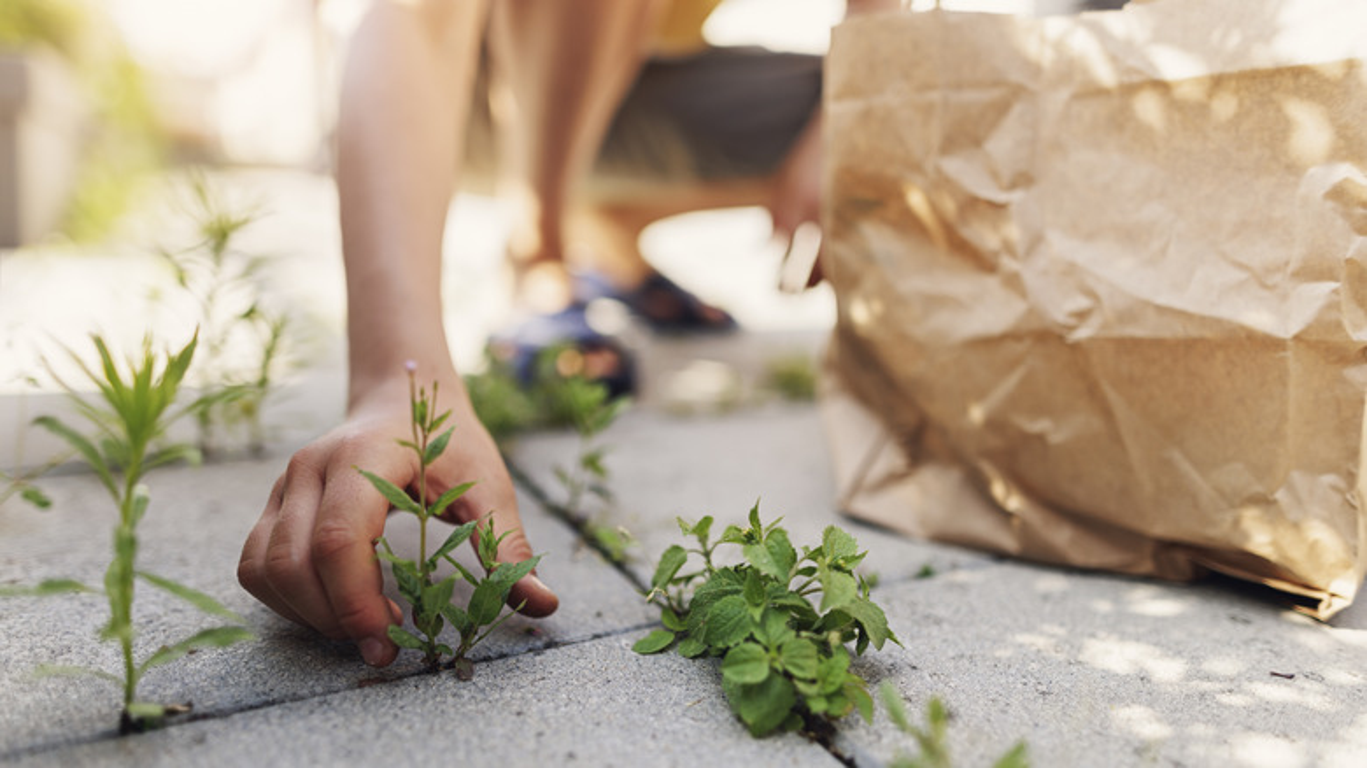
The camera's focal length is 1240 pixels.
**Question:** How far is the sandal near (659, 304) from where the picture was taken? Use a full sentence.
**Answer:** The camera is separated from the sandal near (659, 304) by 105.9 centimeters.

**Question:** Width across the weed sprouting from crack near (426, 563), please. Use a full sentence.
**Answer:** Edge to edge, the weed sprouting from crack near (426, 563) spans 5.1 centimeters.

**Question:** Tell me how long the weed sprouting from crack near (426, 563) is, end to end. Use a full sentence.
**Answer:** From one end to the other, the weed sprouting from crack near (426, 563) is roughly 10.4 centimeters.

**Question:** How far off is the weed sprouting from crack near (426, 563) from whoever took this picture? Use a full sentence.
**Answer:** The weed sprouting from crack near (426, 563) is at a depth of 40.2 centimeters.

